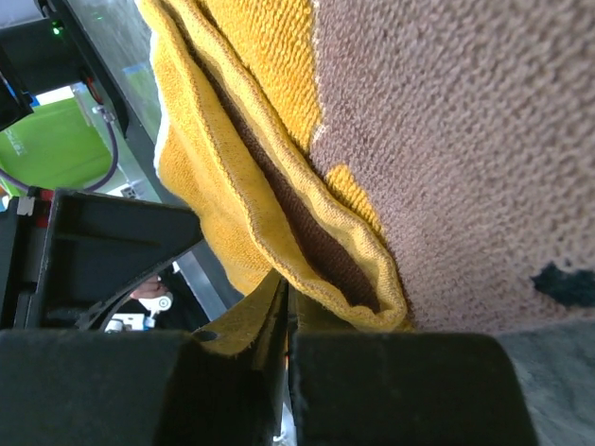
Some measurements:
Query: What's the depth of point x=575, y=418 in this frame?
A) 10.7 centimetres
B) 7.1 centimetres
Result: B)
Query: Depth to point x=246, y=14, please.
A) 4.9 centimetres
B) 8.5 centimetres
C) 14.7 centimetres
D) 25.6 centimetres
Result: B)
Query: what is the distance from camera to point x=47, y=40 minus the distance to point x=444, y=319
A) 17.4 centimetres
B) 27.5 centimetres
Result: B)
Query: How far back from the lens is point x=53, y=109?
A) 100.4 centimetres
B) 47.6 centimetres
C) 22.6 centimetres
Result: A)
